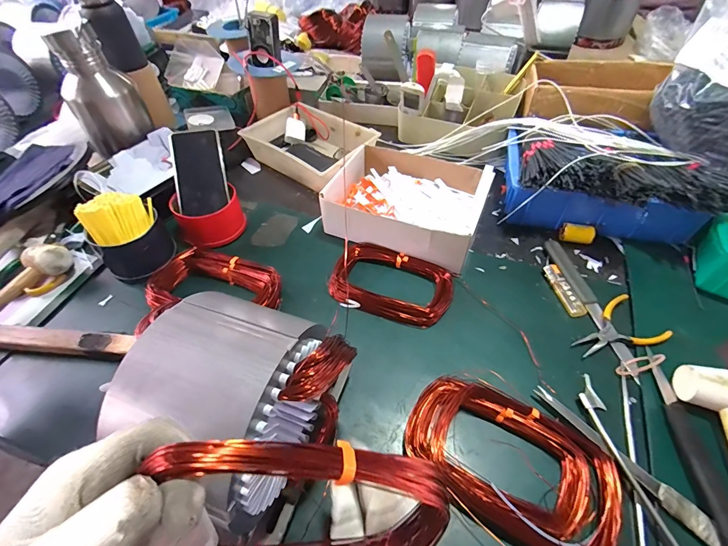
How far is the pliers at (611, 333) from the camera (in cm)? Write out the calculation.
Opposite edges: (624, 293), (577, 345)
Actual span parallel to the image plane ≈ 9.2 cm
Span in pixels = √((624 − 577)² + (345 − 293)²) = 70 px
Focal length ≈ 350 px
Depth = focal length × actual span ÷ span in pixels = 350 × 9.2 ÷ 70 = 46.0 cm
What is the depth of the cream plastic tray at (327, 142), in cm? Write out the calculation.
Opposite edges: (239, 132), (380, 135)
Actual span parallel to the image plane ≈ 29.1 cm
Span in pixels = √((380 − 239)² + (135 − 132)²) = 141 px
Depth = focal length × actual span ÷ span in pixels = 350 × 29.1 ÷ 141 = 72.2 cm
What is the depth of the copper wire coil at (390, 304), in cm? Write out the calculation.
Opposite edges: (334, 267), (450, 304)
Actual span parallel to the image plane ≈ 17.8 cm
Span in pixels = √((450 − 334)² + (304 − 267)²) = 122 px
Depth = focal length × actual span ÷ span in pixels = 350 × 17.8 ÷ 122 = 51.1 cm
